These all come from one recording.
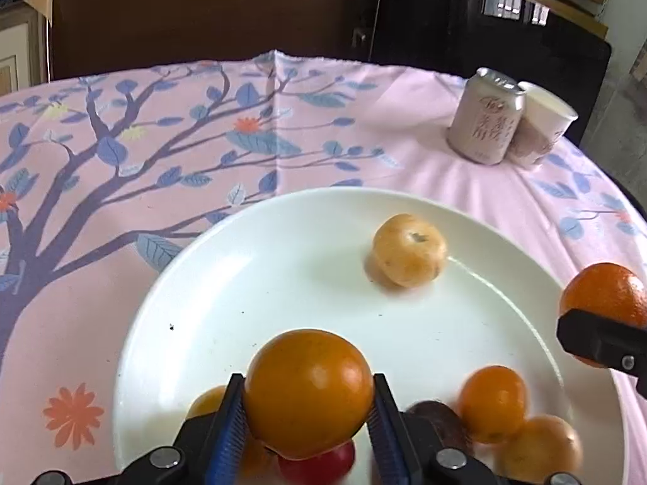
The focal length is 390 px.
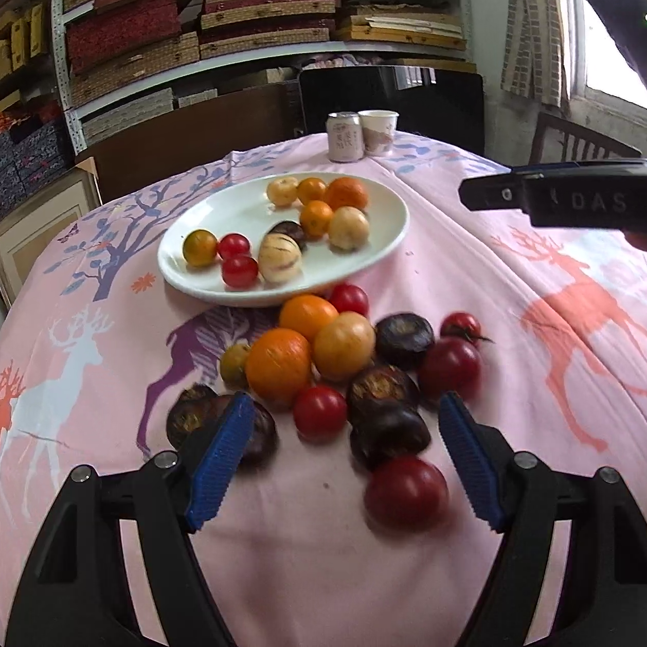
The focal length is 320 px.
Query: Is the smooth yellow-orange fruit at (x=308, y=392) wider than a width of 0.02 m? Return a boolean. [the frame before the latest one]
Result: true
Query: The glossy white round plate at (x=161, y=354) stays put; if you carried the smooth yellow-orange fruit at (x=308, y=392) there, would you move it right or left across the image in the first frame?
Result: left
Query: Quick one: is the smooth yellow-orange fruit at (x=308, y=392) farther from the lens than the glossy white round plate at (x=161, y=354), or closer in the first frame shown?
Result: closer
